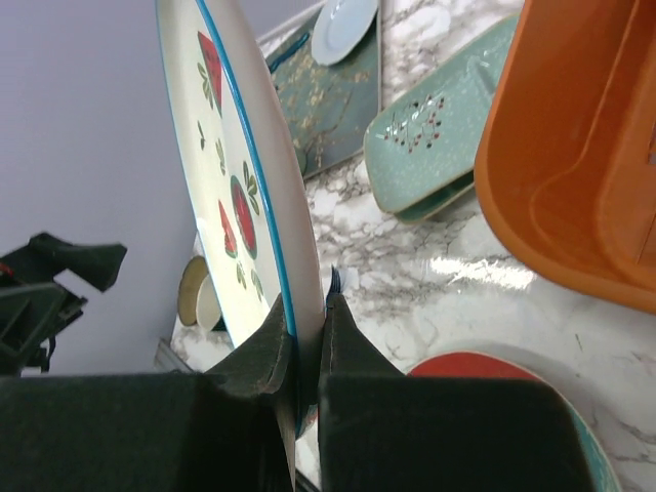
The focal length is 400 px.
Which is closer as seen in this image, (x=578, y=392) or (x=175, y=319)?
(x=578, y=392)

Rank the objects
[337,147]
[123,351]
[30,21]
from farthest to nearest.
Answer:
[123,351], [30,21], [337,147]

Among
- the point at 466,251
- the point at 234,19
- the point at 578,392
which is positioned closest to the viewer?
the point at 234,19

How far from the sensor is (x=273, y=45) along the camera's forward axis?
0.835m

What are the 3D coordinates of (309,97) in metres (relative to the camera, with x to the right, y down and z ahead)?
(-0.036, -0.252, 0.673)

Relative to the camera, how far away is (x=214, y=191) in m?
0.246

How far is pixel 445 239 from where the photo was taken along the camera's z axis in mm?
426

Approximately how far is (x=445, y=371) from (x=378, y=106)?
0.347m

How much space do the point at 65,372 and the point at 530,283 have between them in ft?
3.054

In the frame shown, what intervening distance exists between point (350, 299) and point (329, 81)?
35.4cm

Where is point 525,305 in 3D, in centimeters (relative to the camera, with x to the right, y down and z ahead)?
(17.0, 5.1, 35.0)

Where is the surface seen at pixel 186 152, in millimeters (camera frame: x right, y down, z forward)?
(-96, -63, 265)

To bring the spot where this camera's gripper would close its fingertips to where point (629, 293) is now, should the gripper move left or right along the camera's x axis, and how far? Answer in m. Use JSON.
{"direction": "right", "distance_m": 0.123}

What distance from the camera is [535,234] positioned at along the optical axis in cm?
21.8

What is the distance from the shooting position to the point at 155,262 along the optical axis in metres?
0.934

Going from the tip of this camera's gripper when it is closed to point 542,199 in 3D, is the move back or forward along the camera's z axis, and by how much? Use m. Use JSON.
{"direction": "forward", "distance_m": 0.099}

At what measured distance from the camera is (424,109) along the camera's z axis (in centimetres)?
44.6

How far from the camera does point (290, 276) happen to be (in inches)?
3.94

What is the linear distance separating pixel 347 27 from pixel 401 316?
0.453 m

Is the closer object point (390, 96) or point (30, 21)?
point (390, 96)

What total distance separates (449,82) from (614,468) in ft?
1.213

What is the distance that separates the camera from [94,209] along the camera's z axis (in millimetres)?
840

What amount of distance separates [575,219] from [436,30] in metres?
0.337

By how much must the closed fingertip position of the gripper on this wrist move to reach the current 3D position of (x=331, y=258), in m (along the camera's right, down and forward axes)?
(0.007, -0.005, 0.409)

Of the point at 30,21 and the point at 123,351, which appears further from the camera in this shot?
the point at 123,351

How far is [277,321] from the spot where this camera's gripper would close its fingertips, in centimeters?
4.0

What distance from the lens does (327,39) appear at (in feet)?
2.125
